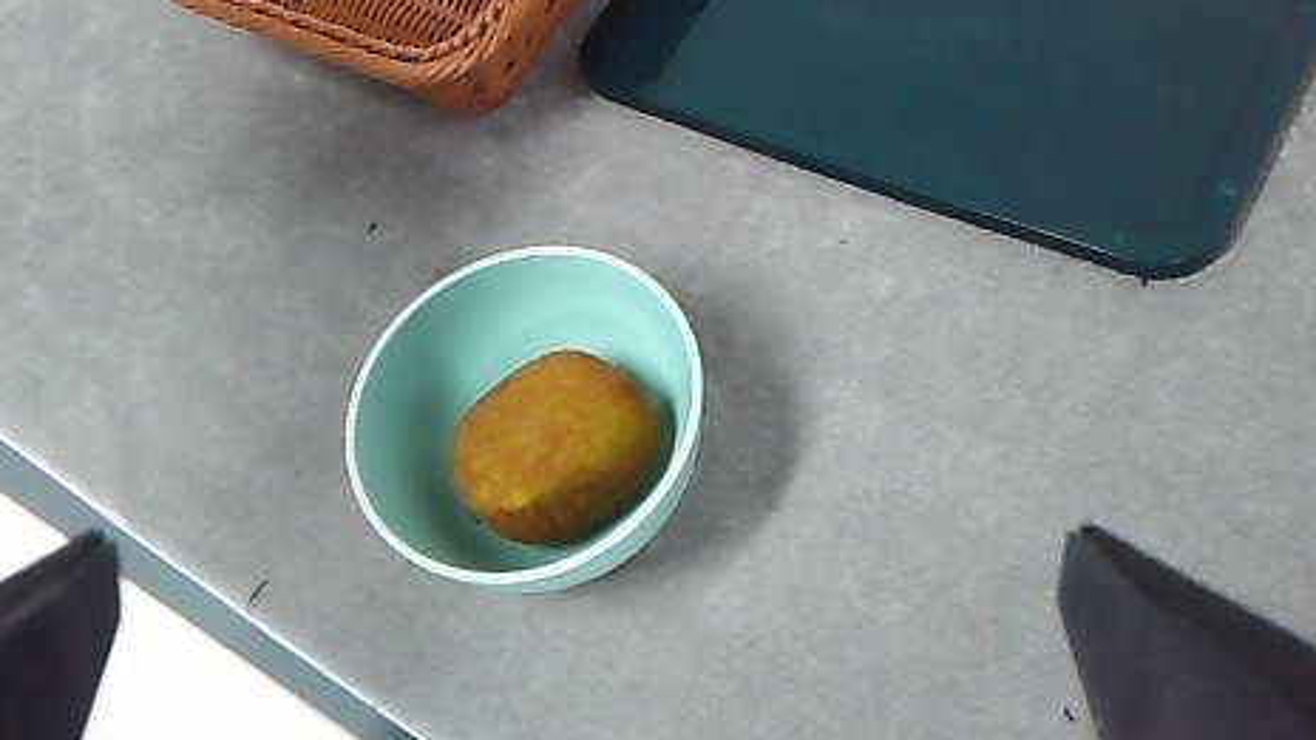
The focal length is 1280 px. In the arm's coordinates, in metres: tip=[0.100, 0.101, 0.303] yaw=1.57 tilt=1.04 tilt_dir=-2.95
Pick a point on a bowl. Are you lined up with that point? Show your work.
Bowl: at (429, 384)
Where the gripper would land if it went straight down: below the picture
Gap right in the picture ~ -0.135 m
Gap up in the picture ~ 0.185 m
Picture right, in the arm's axes = (cos(yaw), sin(yaw)) = (cos(1.57), sin(1.57)) = (0.001, 1.000)
Picture up, in the arm's axes = (-sin(yaw), cos(yaw)) = (-1.000, 0.001)
Move = gap right * picture right + gap up * picture up = -0.135 * (0.001, 1.000) + 0.185 * (-1.000, 0.001) = (-0.185, -0.135) m
Target = tip + move = (0.100, 0.101) + (-0.185, -0.135) = (-0.085, -0.034) m
Length of the move = sqrt((-0.185)**2 + (-0.135)**2) = 0.229 m
Lined up (within 0.02 m)? 0.229 >= 0.02, so no
